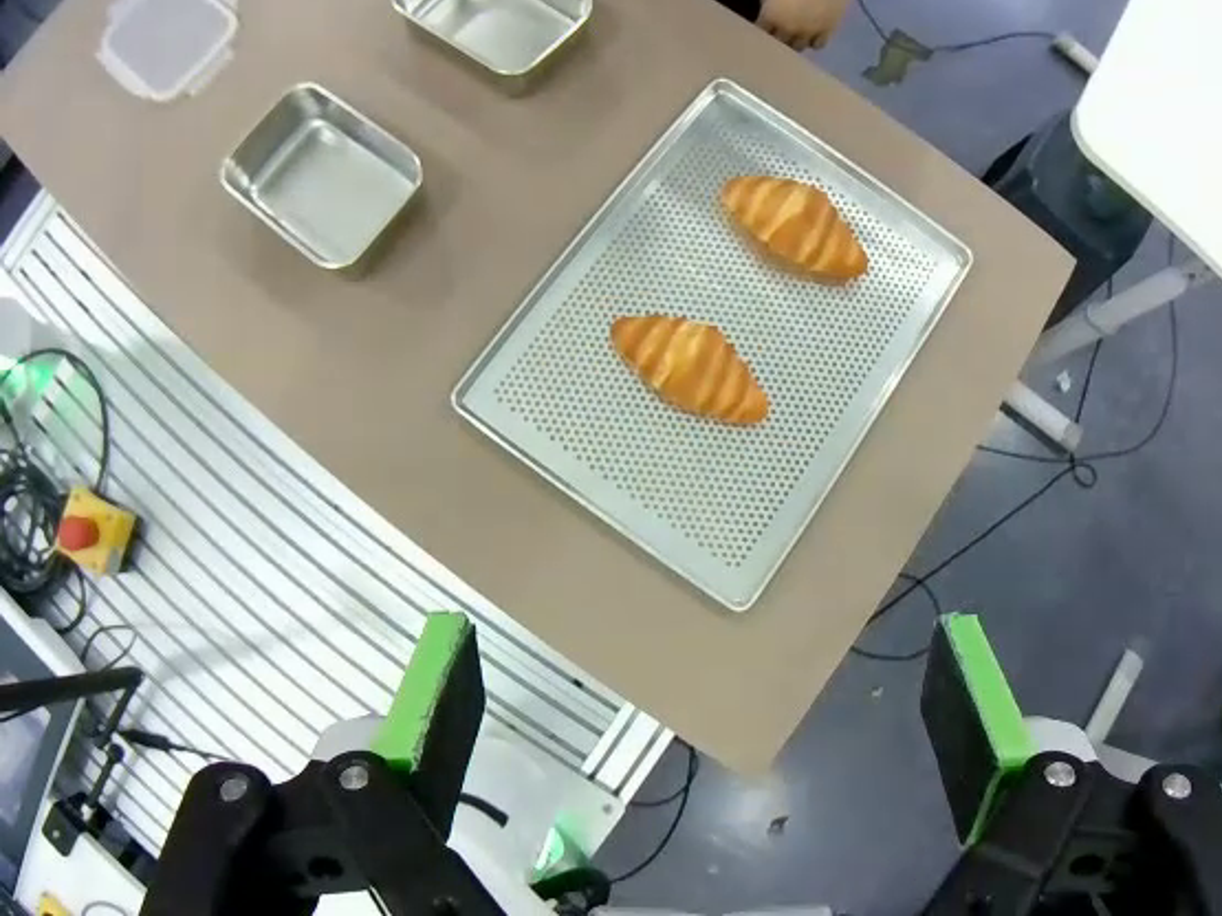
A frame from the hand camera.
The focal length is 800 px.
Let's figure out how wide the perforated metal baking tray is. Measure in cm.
31.0

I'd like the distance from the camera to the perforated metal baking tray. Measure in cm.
66.5

